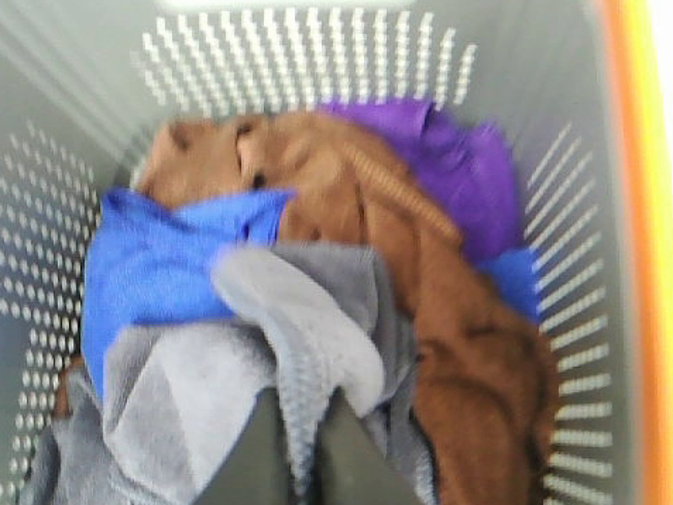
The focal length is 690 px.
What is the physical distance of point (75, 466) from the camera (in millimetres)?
344

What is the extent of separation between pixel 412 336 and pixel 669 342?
135mm

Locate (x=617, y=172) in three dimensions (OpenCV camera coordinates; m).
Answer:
(0.094, -0.027, 0.242)

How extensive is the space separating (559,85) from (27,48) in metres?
0.23

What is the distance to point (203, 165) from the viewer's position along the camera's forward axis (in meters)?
0.37

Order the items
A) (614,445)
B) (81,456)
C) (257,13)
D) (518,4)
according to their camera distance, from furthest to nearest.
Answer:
1. (81,456)
2. (257,13)
3. (518,4)
4. (614,445)

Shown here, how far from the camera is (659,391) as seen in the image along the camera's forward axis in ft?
0.69

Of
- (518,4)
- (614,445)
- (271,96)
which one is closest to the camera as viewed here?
(614,445)

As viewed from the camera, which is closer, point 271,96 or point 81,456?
point 81,456

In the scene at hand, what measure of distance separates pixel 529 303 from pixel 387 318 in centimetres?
8.0

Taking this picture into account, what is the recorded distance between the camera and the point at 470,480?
31.0 centimetres

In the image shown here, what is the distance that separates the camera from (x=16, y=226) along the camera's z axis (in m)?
0.32

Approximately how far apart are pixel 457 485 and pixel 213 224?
17.0 centimetres

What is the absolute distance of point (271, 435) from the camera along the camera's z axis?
0.10 metres

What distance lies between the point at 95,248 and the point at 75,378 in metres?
0.07

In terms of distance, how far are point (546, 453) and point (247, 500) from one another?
271 mm

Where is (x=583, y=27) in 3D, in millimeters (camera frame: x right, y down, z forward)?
(90, -82, 263)

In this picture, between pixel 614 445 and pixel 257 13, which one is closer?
pixel 614 445

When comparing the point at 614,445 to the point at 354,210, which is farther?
the point at 354,210

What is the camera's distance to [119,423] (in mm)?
312

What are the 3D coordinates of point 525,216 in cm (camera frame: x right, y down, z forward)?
(9.9, -1.9, 37.4)

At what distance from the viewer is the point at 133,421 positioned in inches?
12.10

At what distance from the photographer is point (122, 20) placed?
0.32 metres
